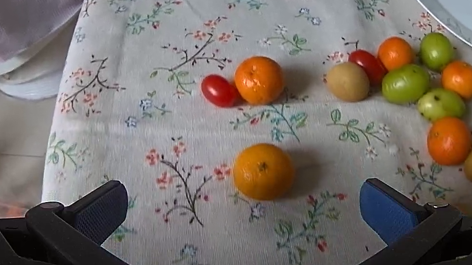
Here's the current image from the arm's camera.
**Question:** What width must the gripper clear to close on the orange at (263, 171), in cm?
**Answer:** ~3.6 cm

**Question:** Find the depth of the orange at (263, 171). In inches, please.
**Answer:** ~7.6 in

